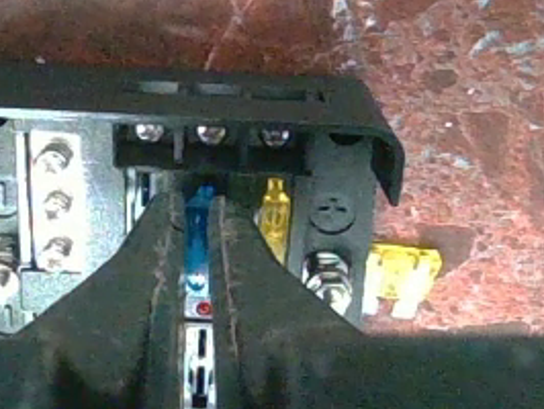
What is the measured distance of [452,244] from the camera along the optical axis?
0.624 feet

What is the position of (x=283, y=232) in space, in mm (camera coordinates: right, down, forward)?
(2, 5, 162)

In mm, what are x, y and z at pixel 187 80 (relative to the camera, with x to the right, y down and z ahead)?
(-17, -25, 157)

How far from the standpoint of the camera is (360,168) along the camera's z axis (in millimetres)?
156

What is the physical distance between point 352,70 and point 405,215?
3.7 centimetres

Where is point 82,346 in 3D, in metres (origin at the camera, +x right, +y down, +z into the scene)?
(-0.018, 0.014, 0.079)

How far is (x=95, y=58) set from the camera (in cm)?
16.8

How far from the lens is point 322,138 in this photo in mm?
151

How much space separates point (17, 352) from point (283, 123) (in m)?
0.112

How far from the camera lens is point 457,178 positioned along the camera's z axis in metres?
0.183

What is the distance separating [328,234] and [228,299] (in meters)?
0.072

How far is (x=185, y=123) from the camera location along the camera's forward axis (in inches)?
5.60

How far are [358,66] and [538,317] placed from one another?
0.077m

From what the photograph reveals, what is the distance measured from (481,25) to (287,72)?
4.1 centimetres

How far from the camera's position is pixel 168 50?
167 millimetres

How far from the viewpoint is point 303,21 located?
0.166 m

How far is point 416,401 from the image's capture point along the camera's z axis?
34mm
